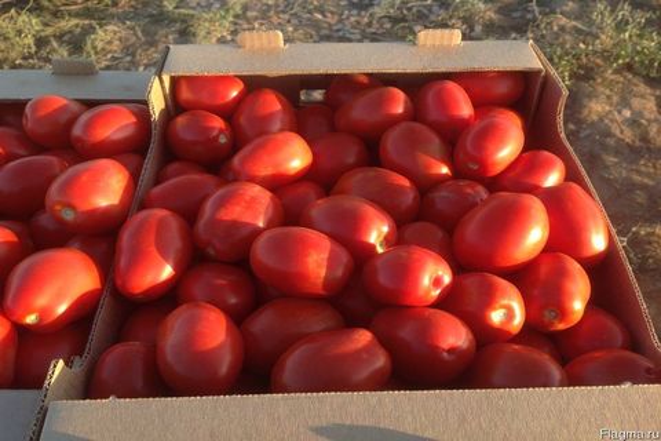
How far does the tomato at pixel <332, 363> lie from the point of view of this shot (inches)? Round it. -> 26 inches
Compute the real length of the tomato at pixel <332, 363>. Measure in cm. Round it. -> 8 centimetres
